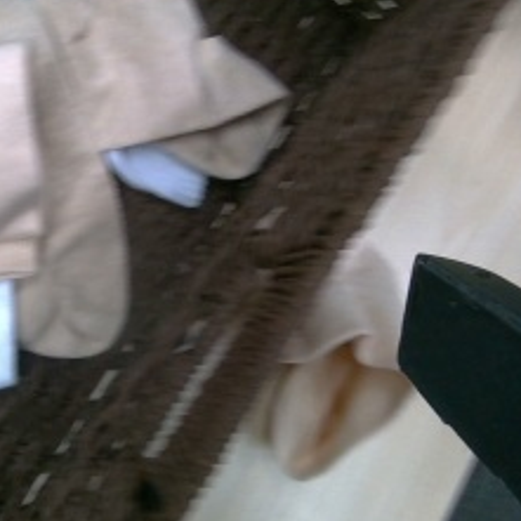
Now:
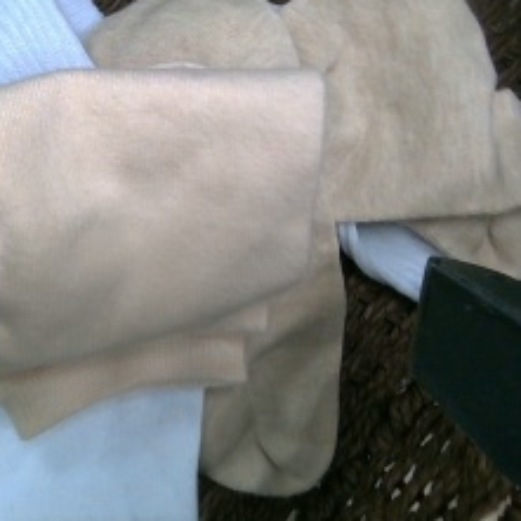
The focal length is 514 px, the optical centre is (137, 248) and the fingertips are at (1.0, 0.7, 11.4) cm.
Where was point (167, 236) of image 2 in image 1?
out of view
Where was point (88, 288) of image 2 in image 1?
out of view
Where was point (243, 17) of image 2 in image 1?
out of view
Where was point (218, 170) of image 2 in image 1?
out of view
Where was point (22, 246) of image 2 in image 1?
out of view
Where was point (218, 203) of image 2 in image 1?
out of view
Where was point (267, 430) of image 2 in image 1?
[71, 310]
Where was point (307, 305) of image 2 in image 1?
[90, 215]
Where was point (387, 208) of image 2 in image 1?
[135, 135]
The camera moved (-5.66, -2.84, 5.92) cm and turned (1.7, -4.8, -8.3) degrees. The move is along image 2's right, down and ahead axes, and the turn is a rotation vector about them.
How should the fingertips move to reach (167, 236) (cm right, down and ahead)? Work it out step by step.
Match in image 1: out of view, so can't triangulate
Depth ≈ 12.5 cm
Right of the camera = (x − centre x) × depth / focal length = (167 − 137) × 12.5 / 514 = 0.7 cm
Down from the camera = (y − centre y) × depth / focal length = (236 − 248) × 12.5 / 514 = -0.3 cm
From the fingertips = (right, down, depth) − fingertips = (0.7, -0.3, 12.5) − (1.0, 0.7, 11.4) = (-0.3, -1.0, 1.1) cm
Between the fingers? maybe
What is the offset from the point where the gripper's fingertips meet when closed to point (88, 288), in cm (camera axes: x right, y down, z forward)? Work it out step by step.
Match in image 1: out of view, so can't triangulate
Depth ≈ 12.6 cm
Right of the camera = (x − centre x) × depth / focal length = (88 − 137) × 12.6 / 514 = -1.2 cm
Down from the camera = (y − centre y) × depth / focal length = (288 − 248) × 12.6 / 514 = 1.0 cm
From the fingertips = (right, down, depth) − fingertips = (-1.2, 1.0, 12.6) − (1.0, 0.7, 11.4) = (-2.2, 0.3, 1.2) cm
Between the fingers? maybe
